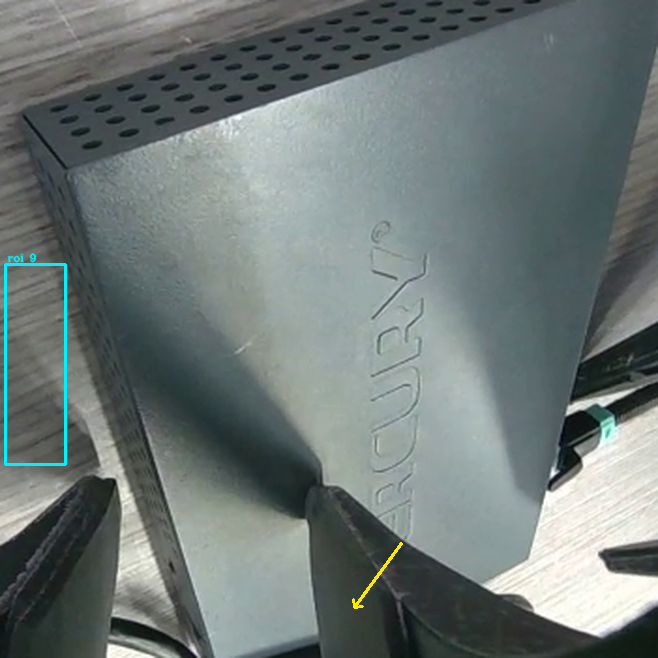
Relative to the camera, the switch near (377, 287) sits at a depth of 0.12 m.
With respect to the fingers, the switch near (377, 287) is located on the right.
